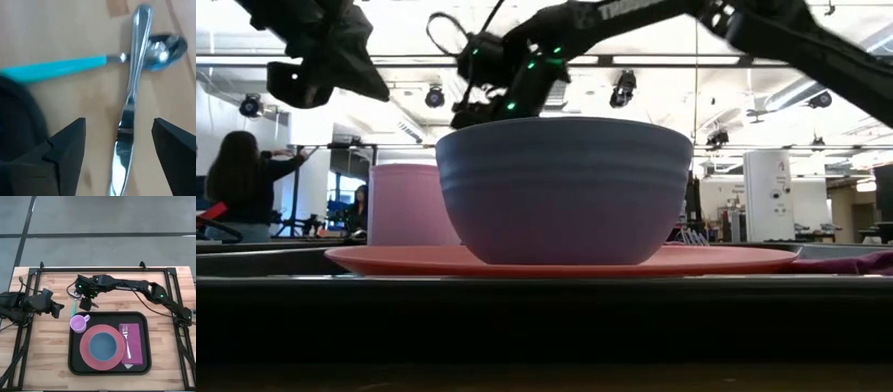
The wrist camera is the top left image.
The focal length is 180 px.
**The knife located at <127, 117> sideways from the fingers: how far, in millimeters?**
Right by 12 millimetres

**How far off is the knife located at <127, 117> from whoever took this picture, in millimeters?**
187 millimetres

